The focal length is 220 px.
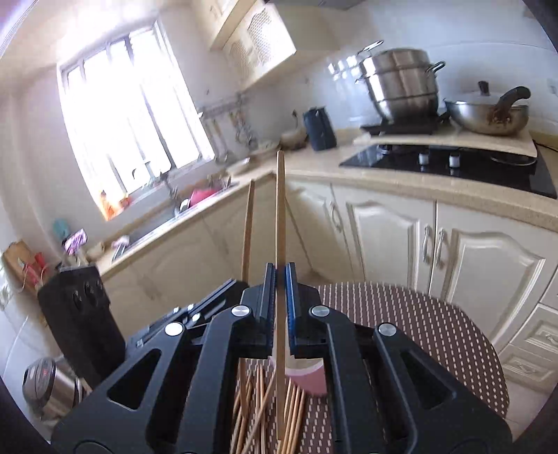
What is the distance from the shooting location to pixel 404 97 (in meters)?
0.537

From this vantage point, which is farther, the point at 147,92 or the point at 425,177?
the point at 147,92

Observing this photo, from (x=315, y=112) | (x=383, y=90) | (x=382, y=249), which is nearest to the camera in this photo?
(x=383, y=90)

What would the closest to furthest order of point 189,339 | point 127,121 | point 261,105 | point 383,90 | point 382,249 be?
1. point 189,339
2. point 383,90
3. point 382,249
4. point 127,121
5. point 261,105

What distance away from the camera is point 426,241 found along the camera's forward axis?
499 millimetres

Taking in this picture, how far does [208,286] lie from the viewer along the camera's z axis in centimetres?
106.5

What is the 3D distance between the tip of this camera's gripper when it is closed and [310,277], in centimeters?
132.0

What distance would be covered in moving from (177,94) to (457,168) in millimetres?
1744

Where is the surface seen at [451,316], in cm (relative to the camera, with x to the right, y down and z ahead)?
(26.7, 15.8, 22.9)

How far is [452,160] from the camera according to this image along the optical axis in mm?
425

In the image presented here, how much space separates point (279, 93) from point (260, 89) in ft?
0.527

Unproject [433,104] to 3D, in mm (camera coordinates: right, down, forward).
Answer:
(522, -378, 521)

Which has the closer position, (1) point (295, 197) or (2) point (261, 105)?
(1) point (295, 197)

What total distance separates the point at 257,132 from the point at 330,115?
0.590 m

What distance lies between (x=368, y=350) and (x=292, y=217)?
116.6cm

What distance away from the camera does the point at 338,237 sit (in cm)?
91.7

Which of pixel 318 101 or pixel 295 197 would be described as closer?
pixel 295 197

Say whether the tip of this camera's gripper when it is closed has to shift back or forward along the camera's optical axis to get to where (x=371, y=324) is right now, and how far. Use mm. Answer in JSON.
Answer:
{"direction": "forward", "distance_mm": 164}

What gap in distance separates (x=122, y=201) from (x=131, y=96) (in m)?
0.796

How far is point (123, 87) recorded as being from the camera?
3.544 ft

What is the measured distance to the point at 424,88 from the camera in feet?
1.622

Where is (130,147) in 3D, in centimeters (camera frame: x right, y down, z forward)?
(-110.4, -49.8, 124.6)

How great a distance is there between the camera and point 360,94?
1036mm

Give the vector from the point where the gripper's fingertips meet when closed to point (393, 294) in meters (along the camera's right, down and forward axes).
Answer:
(0.198, 0.103, 0.193)

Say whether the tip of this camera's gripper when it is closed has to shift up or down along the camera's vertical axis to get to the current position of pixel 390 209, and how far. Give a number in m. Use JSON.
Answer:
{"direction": "up", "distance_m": 0.056}

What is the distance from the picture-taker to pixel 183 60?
3.875ft

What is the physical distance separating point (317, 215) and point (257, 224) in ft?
1.118
